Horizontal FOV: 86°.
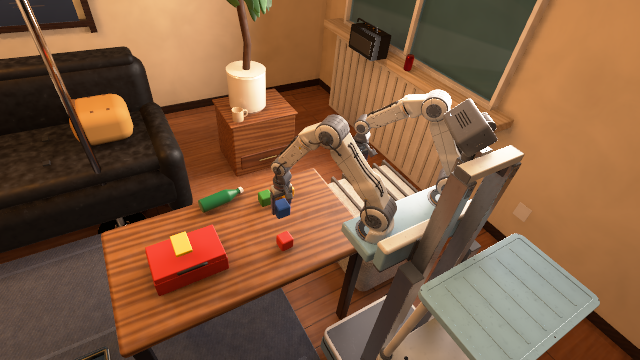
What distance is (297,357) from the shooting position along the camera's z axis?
1.924 meters

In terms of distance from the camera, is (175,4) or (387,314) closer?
(387,314)

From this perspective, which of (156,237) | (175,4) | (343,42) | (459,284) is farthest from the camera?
(343,42)

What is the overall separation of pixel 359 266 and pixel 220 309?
2.445ft

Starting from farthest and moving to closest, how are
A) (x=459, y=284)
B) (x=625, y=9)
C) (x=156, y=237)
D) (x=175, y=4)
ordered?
(x=175, y=4), (x=625, y=9), (x=156, y=237), (x=459, y=284)

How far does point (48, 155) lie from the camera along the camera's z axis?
218.3 centimetres

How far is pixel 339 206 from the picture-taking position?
5.808 ft

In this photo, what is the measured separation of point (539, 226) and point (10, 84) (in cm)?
360.3

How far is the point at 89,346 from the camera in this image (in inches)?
73.66

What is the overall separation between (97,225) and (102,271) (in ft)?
1.461

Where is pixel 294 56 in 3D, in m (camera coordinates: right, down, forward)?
(-0.298, -1.443, 4.021)

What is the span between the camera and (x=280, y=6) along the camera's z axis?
11.720 feet

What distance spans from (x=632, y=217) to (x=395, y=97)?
1.821 meters

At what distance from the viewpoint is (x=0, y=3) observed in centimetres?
246.7

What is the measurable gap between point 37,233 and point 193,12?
224.1cm

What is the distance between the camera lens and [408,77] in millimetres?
2766

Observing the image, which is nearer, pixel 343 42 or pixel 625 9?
pixel 625 9

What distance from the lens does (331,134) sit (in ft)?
3.464

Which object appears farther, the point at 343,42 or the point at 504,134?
the point at 343,42

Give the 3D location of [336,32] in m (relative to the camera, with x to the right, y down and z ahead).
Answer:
(0.165, -1.472, 3.433)

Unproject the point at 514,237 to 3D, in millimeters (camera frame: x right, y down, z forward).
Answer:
(692, 205, 1224)

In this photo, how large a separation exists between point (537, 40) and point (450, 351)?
184.7 centimetres

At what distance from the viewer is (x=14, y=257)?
2.249 metres
